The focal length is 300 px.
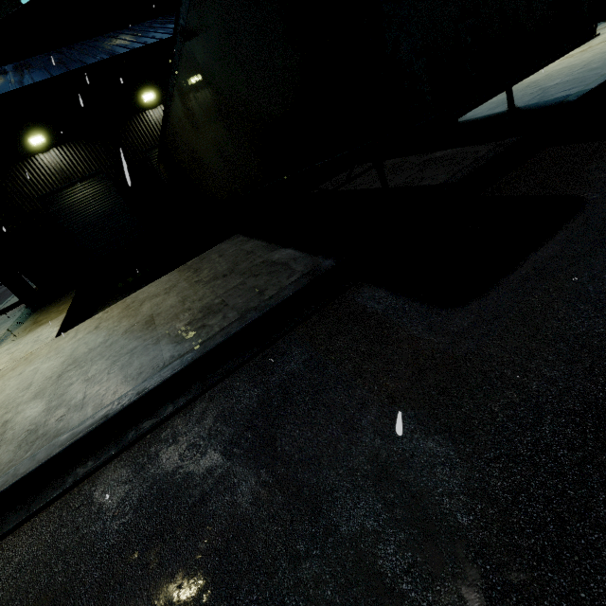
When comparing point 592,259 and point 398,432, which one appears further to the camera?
point 592,259

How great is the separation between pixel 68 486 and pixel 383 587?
3.49 metres

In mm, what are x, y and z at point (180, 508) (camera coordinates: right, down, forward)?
(-1073, 1803, 2652)

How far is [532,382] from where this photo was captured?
2344 mm

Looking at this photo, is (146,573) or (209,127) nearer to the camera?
(146,573)

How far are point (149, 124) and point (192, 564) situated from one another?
17.2 metres

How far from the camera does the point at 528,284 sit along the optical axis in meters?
3.19

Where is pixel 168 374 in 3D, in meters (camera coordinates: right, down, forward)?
(-1.79, 0.95, 4.02)

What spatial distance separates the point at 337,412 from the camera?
283cm

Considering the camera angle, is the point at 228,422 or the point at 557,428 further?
the point at 228,422

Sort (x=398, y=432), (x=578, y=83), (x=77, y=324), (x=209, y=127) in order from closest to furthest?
(x=398, y=432) → (x=209, y=127) → (x=578, y=83) → (x=77, y=324)

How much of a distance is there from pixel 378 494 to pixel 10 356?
1007cm

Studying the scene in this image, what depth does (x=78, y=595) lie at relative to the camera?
94.0 inches

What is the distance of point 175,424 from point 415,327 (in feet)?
9.83

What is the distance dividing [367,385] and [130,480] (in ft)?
8.70

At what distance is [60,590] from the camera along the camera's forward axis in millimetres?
2480

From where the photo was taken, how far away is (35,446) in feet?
12.8

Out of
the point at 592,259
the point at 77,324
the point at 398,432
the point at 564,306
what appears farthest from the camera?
the point at 77,324

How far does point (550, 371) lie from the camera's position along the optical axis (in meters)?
2.36

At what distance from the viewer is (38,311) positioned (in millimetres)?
11898

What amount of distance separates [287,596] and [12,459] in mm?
4123

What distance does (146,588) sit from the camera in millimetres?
2229

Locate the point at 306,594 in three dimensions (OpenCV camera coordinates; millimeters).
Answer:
(20, 1770, 1842)
